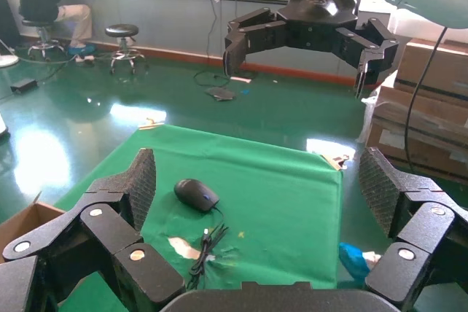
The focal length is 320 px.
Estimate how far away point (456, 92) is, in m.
1.59
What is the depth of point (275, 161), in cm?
80.5
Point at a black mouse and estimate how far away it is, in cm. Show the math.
Position in the image: (195, 195)
Opposite edges: (175, 184), (215, 204)
Apparent size = √((215 − 175)² + (204 − 184)²) = 45 px
Actual size ≈ 9.6 cm
Distance from the camera = focal length × actual size / apparent size = 320 × 9.6 / 45 = 68.3 cm
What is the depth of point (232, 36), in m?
0.29
